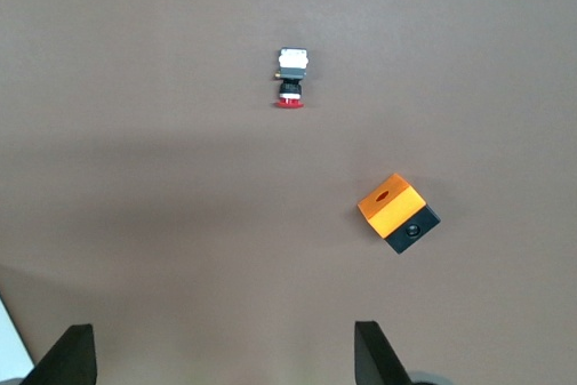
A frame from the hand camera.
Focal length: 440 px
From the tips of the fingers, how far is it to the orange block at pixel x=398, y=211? 44.6 centimetres
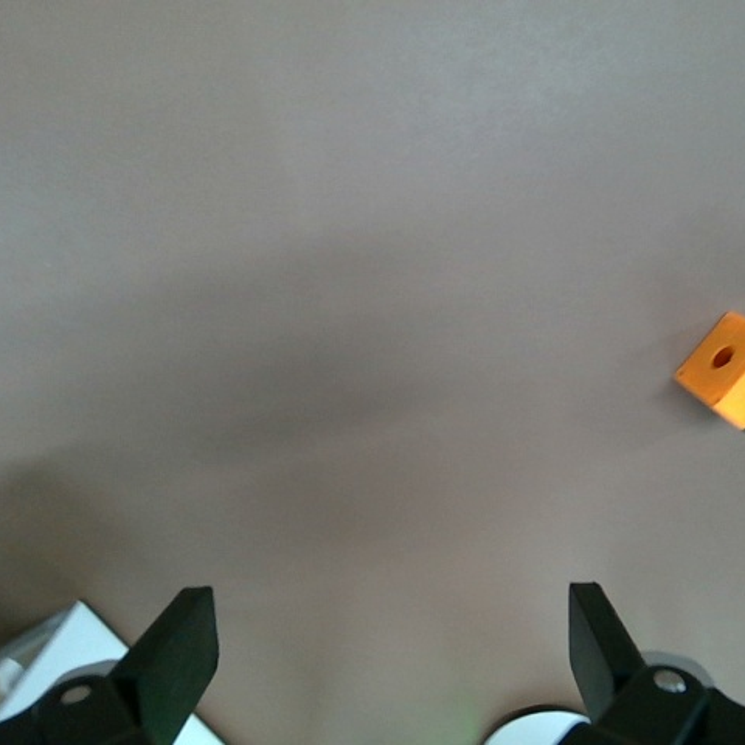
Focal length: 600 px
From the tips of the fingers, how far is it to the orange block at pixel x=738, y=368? 38.3 centimetres
